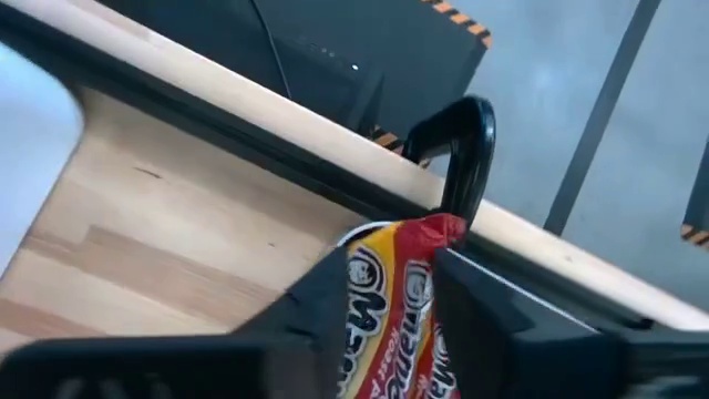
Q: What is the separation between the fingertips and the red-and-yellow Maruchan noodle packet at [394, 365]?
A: 1.3 inches
